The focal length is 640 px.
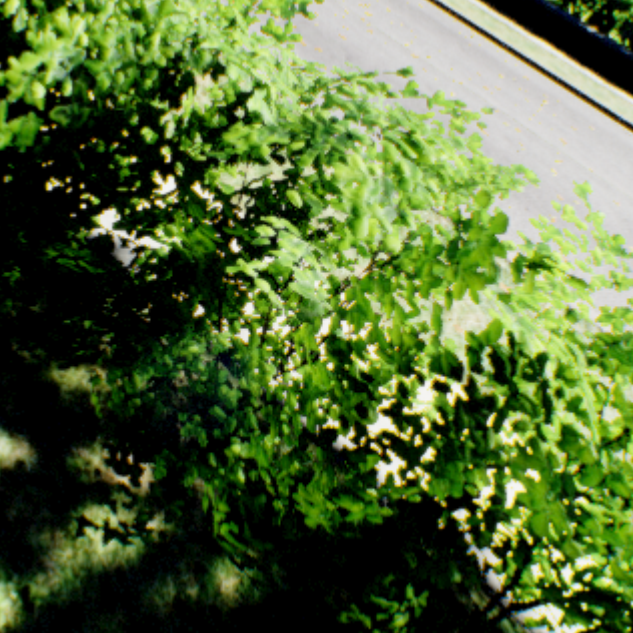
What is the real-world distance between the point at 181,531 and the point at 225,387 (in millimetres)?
925

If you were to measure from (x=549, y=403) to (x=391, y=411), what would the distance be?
15.9 inches

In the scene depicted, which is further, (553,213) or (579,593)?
(553,213)

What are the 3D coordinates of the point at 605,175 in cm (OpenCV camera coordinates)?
(421, -213, 949)

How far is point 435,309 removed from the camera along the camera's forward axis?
5.16 feet

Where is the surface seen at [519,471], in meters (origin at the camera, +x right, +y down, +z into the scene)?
(0.48, 0.36, 1.63)

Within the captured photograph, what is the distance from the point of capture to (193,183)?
5.74 feet

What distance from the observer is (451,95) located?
8.85 metres

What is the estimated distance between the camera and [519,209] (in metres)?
6.99

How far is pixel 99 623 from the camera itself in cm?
235

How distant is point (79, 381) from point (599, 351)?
7.33 ft

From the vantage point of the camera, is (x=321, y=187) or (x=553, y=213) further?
(x=553, y=213)

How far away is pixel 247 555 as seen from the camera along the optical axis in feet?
6.86

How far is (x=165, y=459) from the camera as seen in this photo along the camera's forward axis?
2119mm

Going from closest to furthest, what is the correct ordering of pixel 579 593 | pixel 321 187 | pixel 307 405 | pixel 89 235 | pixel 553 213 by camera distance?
pixel 579 593, pixel 307 405, pixel 321 187, pixel 89 235, pixel 553 213

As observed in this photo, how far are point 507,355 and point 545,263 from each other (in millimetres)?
704

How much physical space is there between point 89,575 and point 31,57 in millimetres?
1828

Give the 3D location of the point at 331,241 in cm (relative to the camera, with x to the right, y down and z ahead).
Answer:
(6, -35, 285)

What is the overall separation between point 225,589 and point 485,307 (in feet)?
9.94

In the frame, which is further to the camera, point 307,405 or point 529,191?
point 529,191

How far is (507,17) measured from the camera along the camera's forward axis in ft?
51.2

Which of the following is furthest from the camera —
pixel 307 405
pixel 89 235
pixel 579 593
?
pixel 89 235

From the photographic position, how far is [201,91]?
17.2 ft
